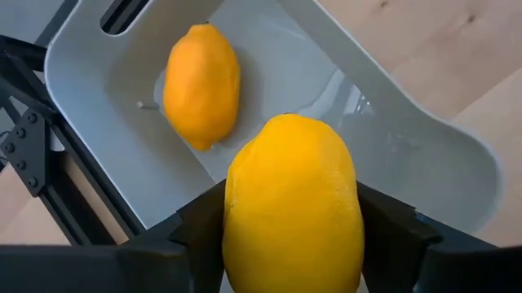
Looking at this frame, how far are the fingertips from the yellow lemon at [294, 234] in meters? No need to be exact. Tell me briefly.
My estimate: 0.04 m.

